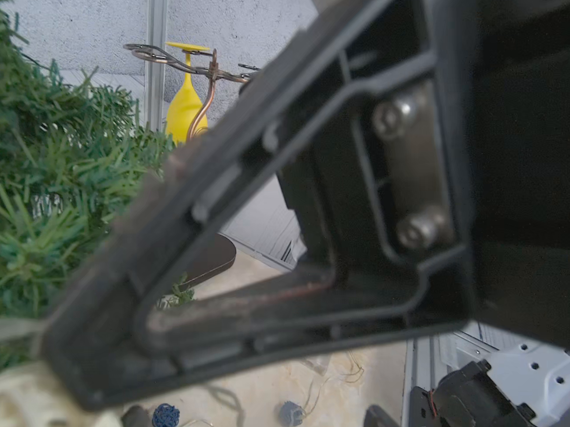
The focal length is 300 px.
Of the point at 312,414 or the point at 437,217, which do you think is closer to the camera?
the point at 437,217

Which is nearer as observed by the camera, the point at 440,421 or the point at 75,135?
the point at 75,135

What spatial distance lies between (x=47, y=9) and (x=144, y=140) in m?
0.504

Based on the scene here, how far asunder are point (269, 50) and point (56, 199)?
0.584m

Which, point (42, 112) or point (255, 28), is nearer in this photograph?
point (42, 112)

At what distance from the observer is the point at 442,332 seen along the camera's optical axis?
0.209 ft

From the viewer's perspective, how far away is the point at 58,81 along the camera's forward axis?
5.86 inches

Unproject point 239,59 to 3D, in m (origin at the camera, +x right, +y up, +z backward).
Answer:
(-0.101, 0.299, -0.649)

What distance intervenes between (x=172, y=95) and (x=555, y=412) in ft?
2.679

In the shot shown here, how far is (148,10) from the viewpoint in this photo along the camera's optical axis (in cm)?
64.4

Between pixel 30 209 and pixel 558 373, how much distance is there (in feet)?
1.438

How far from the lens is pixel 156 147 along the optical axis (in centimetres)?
17.7

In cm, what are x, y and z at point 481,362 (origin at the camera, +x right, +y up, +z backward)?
(20.4, -14.8, -32.7)

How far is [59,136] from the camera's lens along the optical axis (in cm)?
13.7

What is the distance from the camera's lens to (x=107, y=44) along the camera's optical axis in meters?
0.587

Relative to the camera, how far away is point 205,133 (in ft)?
0.168

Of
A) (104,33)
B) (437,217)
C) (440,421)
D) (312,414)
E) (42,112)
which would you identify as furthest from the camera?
(104,33)

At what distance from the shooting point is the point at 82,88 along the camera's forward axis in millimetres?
156

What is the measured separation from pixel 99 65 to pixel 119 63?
1.93 inches

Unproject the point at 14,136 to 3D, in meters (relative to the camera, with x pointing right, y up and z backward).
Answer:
(-0.123, 0.033, -0.123)

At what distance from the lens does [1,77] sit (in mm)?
117

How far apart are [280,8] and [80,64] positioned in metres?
0.390

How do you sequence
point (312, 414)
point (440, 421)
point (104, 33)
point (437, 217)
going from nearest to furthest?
point (437, 217) < point (440, 421) < point (312, 414) < point (104, 33)
